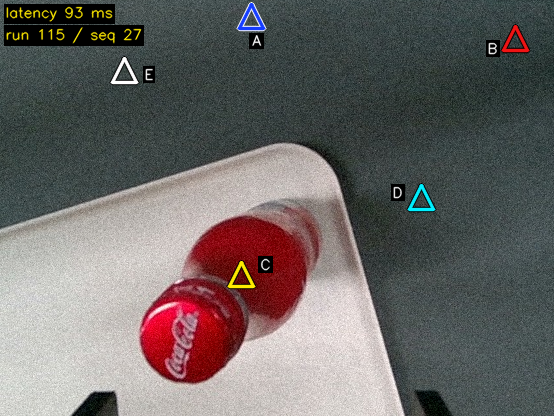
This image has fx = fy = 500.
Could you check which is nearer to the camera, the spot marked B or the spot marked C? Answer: Between the spot marked B and the spot marked C, the one closer to the camera is the spot marked C.
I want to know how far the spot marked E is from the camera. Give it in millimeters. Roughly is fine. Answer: Judging by eye, the spot marked E is 317 mm from the camera.
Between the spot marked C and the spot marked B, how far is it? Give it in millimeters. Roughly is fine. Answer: The vector from the spot marked B to the spot marked C has a length of 221 mm.
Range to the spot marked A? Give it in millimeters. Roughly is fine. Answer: The spot marked A appears at a camera distance of 305 mm.
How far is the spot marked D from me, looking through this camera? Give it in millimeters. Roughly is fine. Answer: Relative to the camera, the spot marked D sits at a depth of 301 mm.
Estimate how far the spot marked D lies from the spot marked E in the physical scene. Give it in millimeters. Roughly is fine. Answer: The spot marked E and the spot marked D are 199 mm apart.
